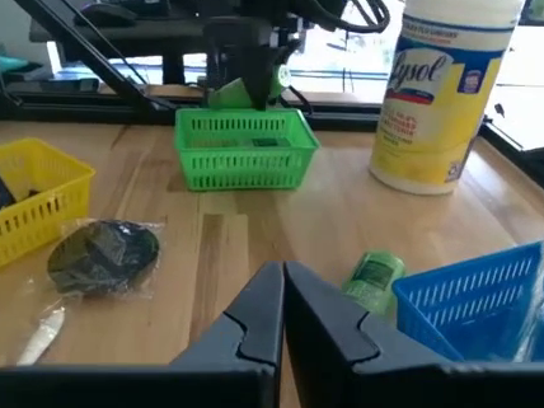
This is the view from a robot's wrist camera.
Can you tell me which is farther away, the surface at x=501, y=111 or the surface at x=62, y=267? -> The surface at x=501, y=111.
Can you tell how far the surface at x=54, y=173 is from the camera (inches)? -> 15.5 inches.
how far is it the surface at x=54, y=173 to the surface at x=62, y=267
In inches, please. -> 4.7 inches.
